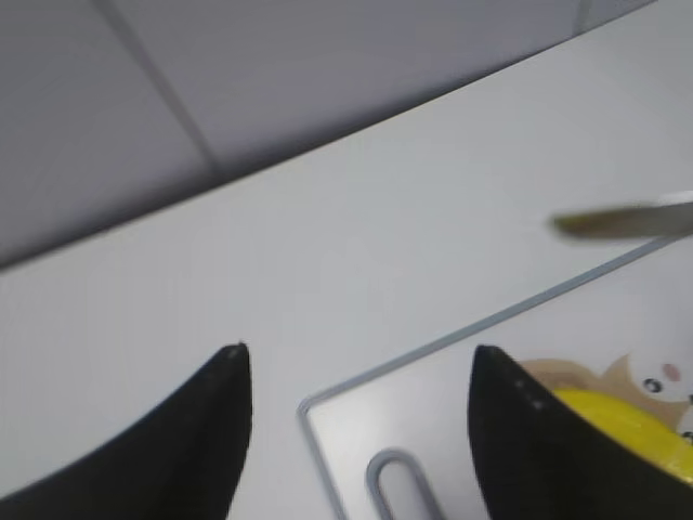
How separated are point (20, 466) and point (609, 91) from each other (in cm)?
56.7

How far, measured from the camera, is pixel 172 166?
1.587 ft

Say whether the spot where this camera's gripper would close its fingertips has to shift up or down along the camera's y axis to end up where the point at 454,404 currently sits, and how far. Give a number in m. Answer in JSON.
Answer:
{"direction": "down", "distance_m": 0.081}

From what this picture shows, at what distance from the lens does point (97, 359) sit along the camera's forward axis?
433 mm

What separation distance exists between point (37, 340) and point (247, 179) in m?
0.220

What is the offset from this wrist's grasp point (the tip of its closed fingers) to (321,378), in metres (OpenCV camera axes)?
(-0.023, 0.068, 0.278)

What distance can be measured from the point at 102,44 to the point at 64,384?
262mm

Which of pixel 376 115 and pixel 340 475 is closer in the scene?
pixel 340 475

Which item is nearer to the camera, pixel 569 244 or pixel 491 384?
pixel 491 384

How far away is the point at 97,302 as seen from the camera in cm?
45.3

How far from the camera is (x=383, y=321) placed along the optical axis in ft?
1.353

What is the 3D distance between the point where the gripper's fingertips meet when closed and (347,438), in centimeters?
27.9

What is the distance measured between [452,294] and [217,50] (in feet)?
0.835

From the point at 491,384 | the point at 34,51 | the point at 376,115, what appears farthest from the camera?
the point at 376,115

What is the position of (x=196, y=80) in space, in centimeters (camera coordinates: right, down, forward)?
(-11.8, -12.6, 41.2)

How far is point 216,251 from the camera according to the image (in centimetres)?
45.7

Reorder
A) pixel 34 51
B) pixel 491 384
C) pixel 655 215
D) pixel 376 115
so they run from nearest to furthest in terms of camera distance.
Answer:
pixel 491 384, pixel 34 51, pixel 655 215, pixel 376 115

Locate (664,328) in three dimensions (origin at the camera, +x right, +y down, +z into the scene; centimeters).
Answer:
(22.2, 5.9, 37.8)

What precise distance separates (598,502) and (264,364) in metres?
0.362

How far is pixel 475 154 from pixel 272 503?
0.317 metres

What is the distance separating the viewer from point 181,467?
89 millimetres

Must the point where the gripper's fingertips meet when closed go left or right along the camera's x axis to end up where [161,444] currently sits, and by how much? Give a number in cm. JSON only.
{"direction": "left", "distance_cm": 3.0}

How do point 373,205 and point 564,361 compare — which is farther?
point 373,205

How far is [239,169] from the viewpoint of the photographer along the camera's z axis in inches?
20.27

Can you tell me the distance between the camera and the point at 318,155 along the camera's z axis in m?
0.482

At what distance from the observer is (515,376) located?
0.101 metres

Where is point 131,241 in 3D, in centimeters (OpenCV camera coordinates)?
(-19.3, -0.3, 47.3)
